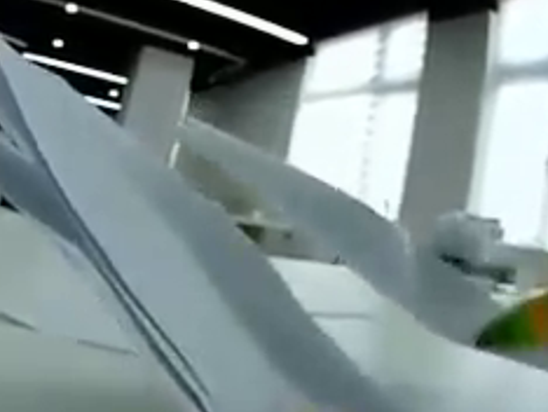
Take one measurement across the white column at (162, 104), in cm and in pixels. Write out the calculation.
Physical size ≈ 83.9 cm
Edges: (124, 92), (187, 112)
Size in pixels = √((187 − 124)² + (112 − 92)²) = 66 px
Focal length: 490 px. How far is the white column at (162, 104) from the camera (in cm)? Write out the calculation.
Distance from the camera = focal length × physical size ÷ size in pixels = 490 × 83.9 ÷ 66 = 622.9 cm
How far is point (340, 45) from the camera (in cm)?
475.9
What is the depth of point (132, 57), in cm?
606.9
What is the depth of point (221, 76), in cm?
671.9
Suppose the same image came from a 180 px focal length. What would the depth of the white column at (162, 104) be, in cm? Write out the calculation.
Distance from the camera = focal length × physical size ÷ size in pixels = 180 × 83.9 ÷ 66 = 228.8 cm
